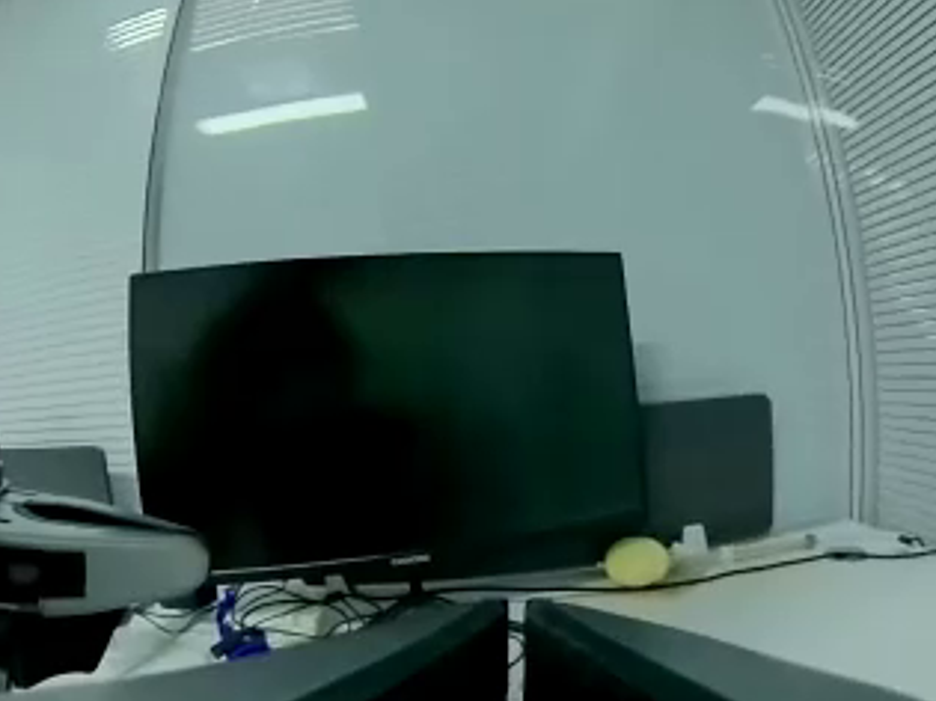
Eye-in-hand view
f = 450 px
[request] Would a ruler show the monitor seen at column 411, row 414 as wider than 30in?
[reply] nope
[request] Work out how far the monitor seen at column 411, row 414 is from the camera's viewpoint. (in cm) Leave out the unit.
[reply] 50.5
